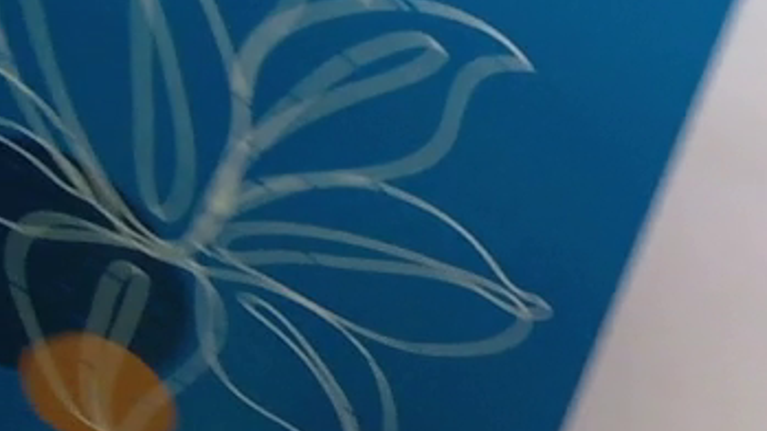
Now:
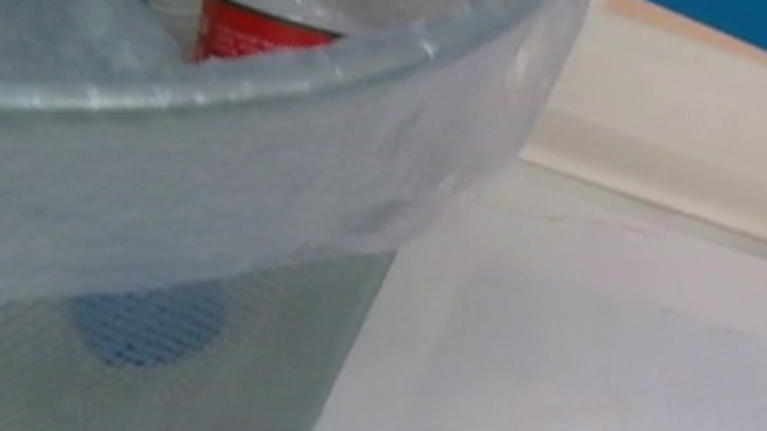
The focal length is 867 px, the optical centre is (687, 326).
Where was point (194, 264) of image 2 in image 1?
out of view
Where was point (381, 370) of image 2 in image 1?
out of view
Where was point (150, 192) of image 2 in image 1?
out of view
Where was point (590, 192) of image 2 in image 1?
out of view
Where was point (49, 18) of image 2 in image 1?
out of view
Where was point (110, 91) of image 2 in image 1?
out of view
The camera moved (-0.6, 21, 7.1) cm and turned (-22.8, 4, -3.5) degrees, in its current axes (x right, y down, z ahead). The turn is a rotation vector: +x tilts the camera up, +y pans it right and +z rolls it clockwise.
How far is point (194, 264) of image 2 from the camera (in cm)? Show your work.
In image 1: out of view, so can't triangulate
Depth ≈ 17.2 cm
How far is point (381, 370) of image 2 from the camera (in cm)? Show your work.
In image 1: out of view, so can't triangulate
Depth ≈ 42.3 cm
